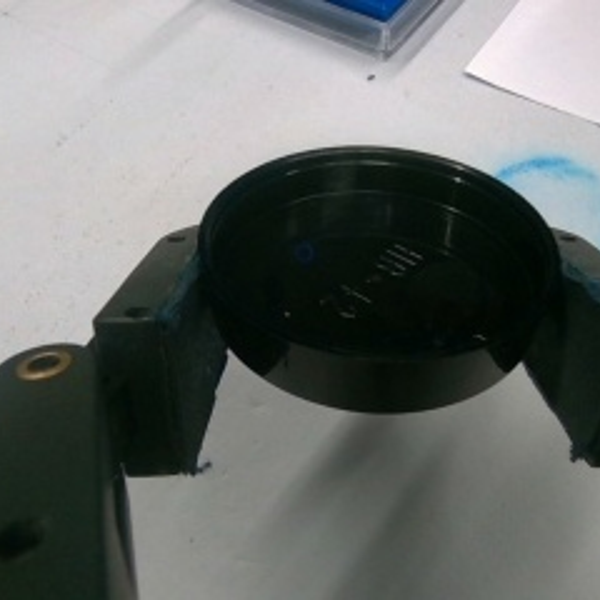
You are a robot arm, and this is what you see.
[request] Estimate the shallow round black plastic cap's real width, not how big it looks in the image. Answer in a sentence.
[reply] That'd be about 5.6 centimeters.
[request] What's the camera depth reading for the shallow round black plastic cap? Tell me briefly.
[reply] Roughly 10.2 centimeters.
